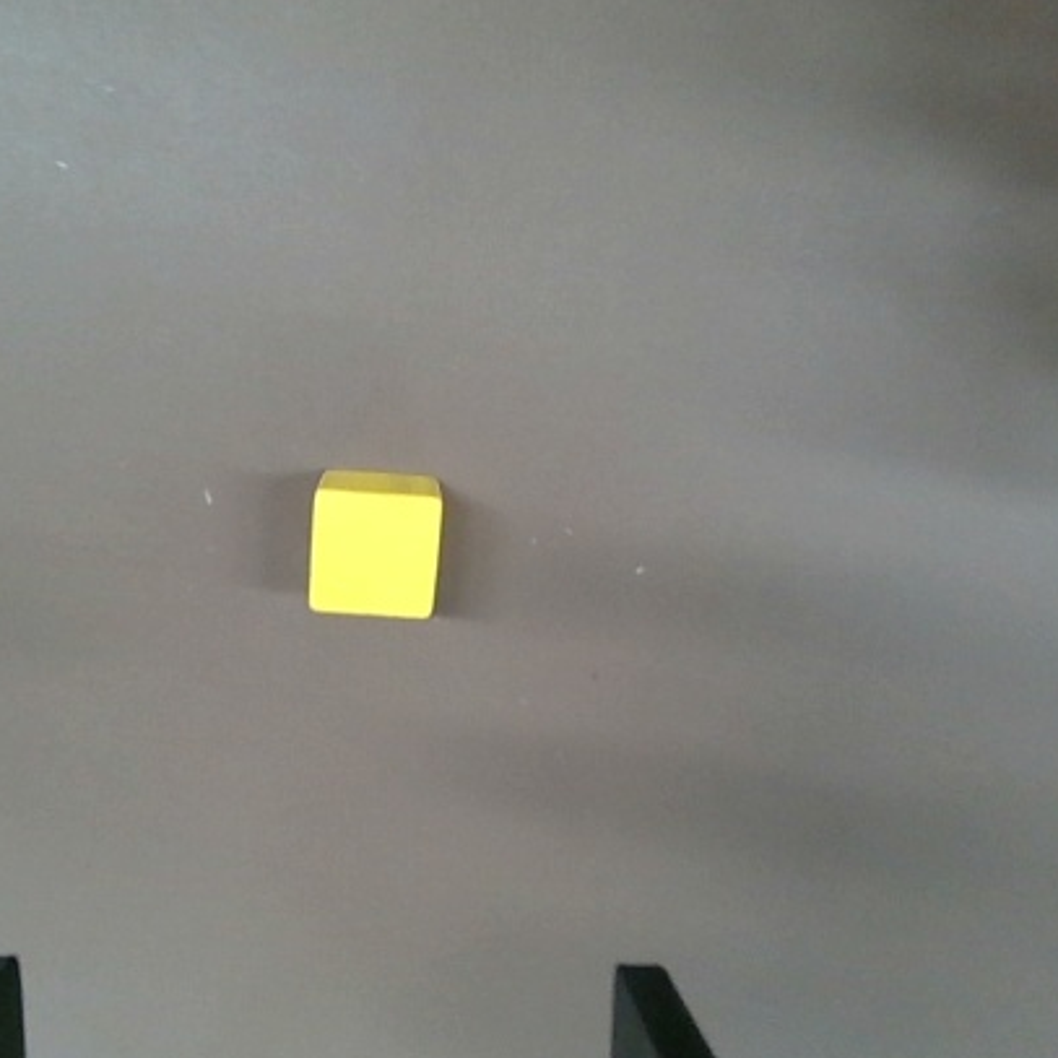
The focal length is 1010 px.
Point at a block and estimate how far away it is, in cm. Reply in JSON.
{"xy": [375, 547], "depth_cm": 39.5}
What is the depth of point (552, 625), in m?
0.45
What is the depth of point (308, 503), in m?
0.44
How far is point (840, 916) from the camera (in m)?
0.49
